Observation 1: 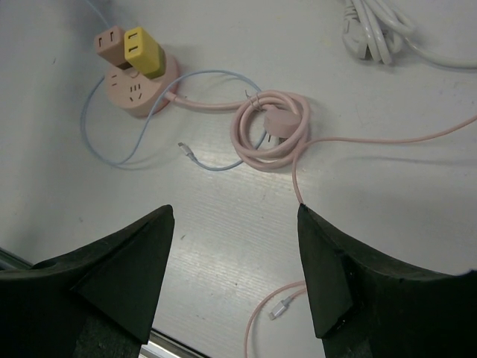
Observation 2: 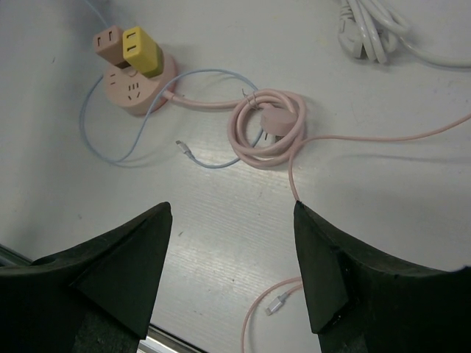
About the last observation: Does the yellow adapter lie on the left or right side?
left
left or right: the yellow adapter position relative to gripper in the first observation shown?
left
